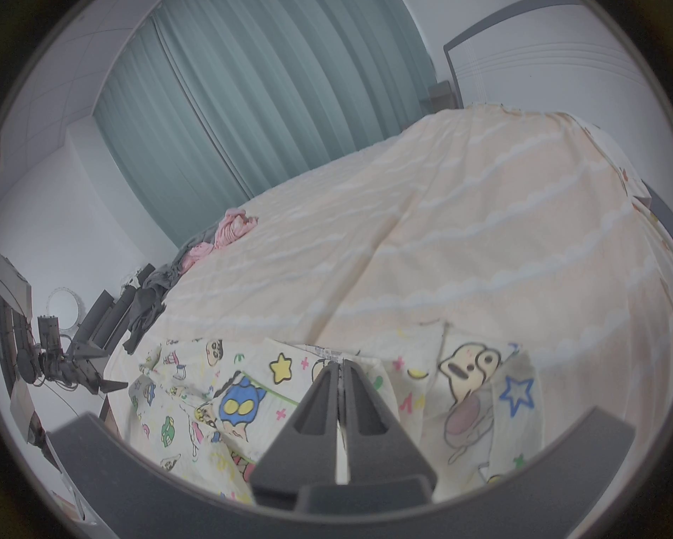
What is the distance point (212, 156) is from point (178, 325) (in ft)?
5.361

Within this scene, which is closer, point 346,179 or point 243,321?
point 243,321

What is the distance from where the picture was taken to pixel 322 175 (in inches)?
30.56

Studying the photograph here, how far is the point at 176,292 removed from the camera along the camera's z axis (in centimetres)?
55.0

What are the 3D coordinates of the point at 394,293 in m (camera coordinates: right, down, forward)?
(0.058, 0.024, 0.177)

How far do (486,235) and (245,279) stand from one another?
0.395 m

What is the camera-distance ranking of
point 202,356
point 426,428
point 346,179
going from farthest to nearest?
1. point 346,179
2. point 202,356
3. point 426,428

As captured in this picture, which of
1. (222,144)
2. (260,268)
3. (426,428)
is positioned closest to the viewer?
(426,428)

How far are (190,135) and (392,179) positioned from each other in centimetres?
188.9

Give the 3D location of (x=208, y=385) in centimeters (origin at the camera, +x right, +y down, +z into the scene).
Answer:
(-16.9, 15.3, 18.5)

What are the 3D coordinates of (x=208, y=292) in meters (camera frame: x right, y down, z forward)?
(-0.315, 0.055, 0.390)

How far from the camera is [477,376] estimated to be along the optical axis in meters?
0.083

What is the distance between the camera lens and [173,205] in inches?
64.00

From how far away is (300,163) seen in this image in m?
1.316

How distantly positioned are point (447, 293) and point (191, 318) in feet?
1.548

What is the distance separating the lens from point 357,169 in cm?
59.8

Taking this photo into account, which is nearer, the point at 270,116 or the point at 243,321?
the point at 243,321

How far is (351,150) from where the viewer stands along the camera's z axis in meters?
1.214

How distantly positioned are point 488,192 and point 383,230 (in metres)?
0.151

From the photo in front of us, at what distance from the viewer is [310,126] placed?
111.3 centimetres

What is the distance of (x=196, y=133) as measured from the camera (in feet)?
3.635

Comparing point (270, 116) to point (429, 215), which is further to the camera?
point (270, 116)

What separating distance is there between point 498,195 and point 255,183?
5.616ft
